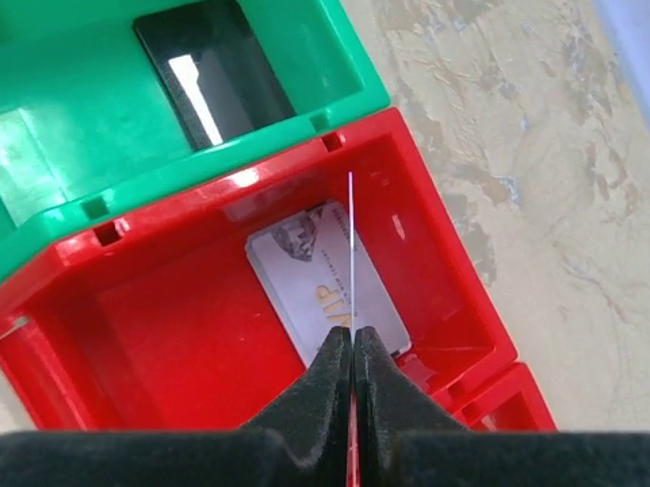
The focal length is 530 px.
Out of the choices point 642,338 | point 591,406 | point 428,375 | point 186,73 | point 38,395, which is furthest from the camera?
point 642,338

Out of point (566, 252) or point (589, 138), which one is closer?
point (566, 252)

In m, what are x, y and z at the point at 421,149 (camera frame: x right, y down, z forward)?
(0.058, -0.056, 0.318)

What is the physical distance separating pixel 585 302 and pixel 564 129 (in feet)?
0.388

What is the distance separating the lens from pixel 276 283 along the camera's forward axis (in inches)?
10.54

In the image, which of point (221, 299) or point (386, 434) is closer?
point (386, 434)

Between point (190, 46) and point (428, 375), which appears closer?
point (428, 375)

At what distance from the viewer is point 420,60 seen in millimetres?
330

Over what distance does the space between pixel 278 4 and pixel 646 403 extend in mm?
330

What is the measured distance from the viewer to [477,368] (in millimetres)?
212

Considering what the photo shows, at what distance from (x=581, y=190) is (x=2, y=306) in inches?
13.14

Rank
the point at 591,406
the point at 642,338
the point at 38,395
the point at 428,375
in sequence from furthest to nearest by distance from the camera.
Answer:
the point at 642,338 > the point at 591,406 > the point at 428,375 > the point at 38,395

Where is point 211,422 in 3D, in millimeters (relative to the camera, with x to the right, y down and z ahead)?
(-53, 85, 249)

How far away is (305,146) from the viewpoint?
0.205 m

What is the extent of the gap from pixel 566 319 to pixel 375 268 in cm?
13.9

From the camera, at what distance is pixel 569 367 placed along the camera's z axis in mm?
321

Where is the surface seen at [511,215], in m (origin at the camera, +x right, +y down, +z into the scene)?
(0.117, -0.017, 0.329)

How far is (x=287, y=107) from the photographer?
0.930ft

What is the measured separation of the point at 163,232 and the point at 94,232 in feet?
0.071

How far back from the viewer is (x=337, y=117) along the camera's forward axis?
214 mm

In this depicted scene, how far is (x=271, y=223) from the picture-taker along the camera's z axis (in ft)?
0.895

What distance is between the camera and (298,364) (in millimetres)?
266

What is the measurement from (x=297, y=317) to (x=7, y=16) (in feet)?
0.593
